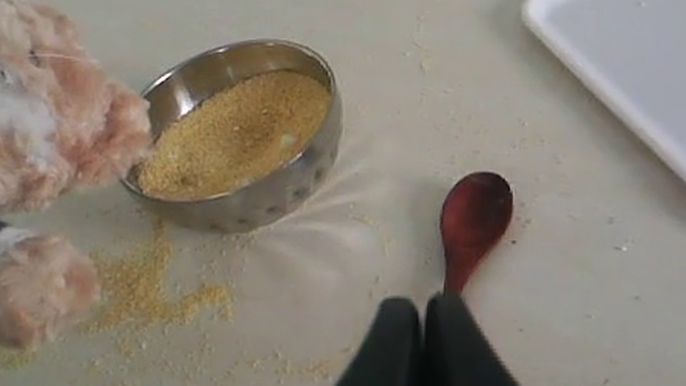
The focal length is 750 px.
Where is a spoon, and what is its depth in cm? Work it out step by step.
Position in the image: (476, 212)
Edge pixels: (446, 263), (498, 175)
Span in pixels = sqrt((498 - 446)^2 + (263 - 175)^2) = 102 px
True span ≈ 5.9 cm
Distance = focal length * true span / span in pixels = 750 * 5.9 / 102 = 43.4 cm
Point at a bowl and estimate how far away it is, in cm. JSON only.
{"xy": [254, 204], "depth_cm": 41.0}
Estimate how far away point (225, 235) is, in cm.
47.1
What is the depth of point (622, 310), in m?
0.379
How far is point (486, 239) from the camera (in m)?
0.414
